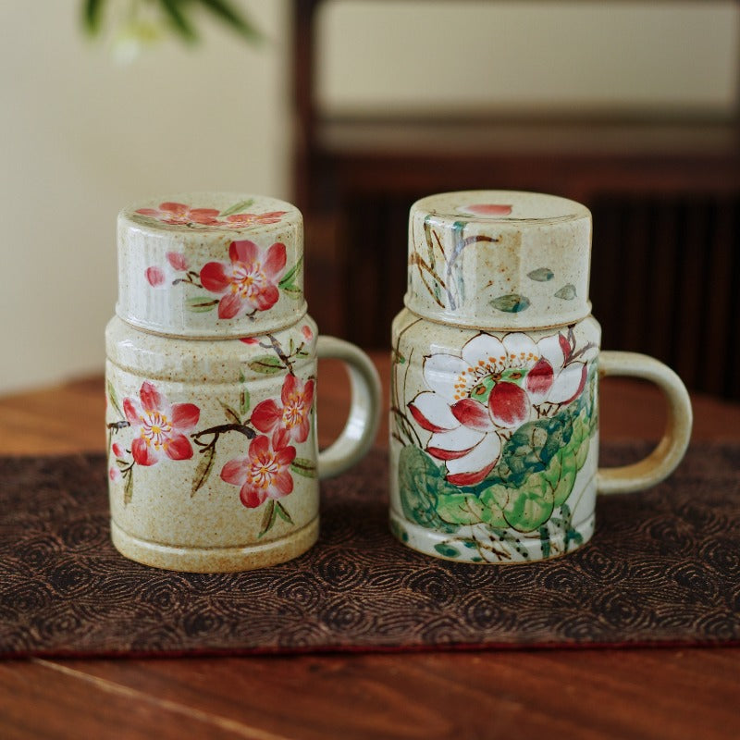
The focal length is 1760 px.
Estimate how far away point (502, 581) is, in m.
0.672
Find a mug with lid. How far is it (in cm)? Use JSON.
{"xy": [219, 387], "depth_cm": 65.5}
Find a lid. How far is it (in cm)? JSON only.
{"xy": [210, 265], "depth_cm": 64.4}
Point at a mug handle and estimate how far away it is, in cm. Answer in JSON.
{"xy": [672, 425], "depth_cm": 72.1}
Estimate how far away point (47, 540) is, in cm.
70.6
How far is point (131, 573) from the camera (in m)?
0.674
